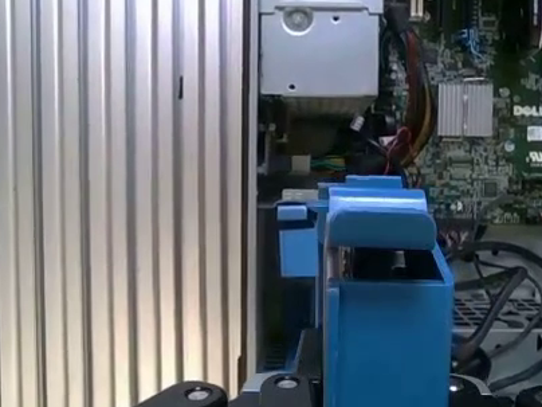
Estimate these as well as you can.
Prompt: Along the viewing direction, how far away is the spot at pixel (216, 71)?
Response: Around 441 millimetres

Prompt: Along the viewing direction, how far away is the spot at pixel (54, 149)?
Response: Around 448 millimetres

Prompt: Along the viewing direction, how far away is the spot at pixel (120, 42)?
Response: Around 443 millimetres

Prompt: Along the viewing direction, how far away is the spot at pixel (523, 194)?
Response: Around 415 millimetres

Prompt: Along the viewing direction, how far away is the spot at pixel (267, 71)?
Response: Around 277 millimetres

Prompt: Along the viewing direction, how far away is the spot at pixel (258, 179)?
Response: Around 301 millimetres

